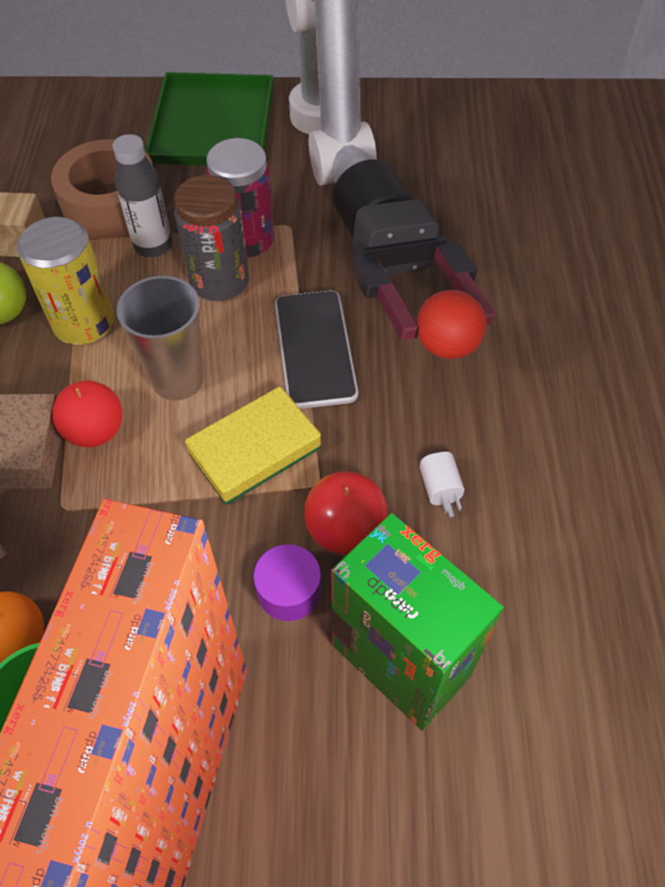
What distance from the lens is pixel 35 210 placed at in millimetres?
924

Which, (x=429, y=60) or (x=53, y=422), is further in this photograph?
(x=429, y=60)

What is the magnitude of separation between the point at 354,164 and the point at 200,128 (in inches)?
11.52

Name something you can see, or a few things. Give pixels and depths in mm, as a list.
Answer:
- jar (248, 188): 850 mm
- cylinder (287, 582): 692 mm

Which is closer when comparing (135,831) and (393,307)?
(135,831)

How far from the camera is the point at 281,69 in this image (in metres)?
2.615

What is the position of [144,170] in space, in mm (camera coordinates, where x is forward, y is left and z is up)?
(848, 193, 280)

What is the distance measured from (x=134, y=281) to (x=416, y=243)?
317 mm

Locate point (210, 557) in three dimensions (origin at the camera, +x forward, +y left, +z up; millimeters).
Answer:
(488, 72, -67)

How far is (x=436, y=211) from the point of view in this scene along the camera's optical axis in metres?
0.977

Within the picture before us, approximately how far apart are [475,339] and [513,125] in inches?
18.37

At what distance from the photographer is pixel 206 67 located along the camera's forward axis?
262.1 centimetres

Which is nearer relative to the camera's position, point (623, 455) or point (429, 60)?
point (623, 455)

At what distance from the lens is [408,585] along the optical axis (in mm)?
557

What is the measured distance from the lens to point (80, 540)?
751 millimetres

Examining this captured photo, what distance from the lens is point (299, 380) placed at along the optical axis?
0.832 m

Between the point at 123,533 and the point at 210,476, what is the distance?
1.012 ft

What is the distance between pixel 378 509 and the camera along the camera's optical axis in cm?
70.5
